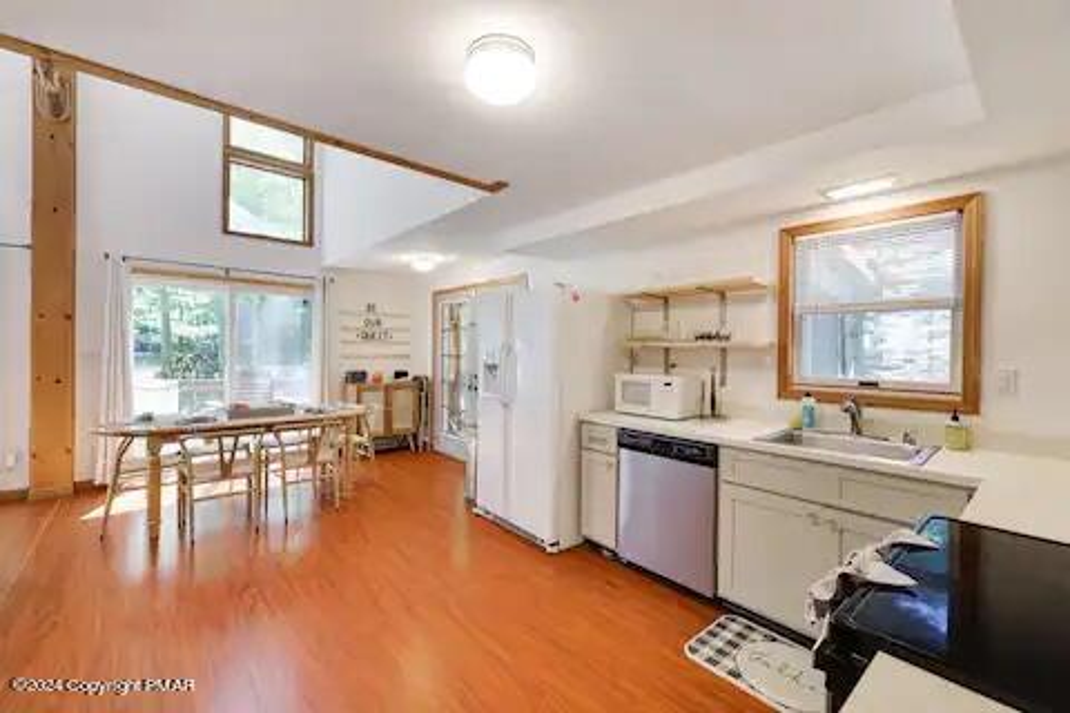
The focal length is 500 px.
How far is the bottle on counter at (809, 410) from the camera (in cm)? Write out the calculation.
Edge pixels: (808, 391), (808, 429)
Actual size: about 21.5 cm
Size in the image = 429 - 391 = 38 px
Depth = focal length * actual size / size in the image = 500 * 21.5 / 38 = 282.9 cm
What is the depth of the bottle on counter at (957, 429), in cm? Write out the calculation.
Edge pixels: (955, 409), (955, 450)
Actual size: about 19.3 cm
Size in the image = 450 - 409 = 41 px
Depth = focal length * actual size / size in the image = 500 * 19.3 / 41 = 235.4 cm
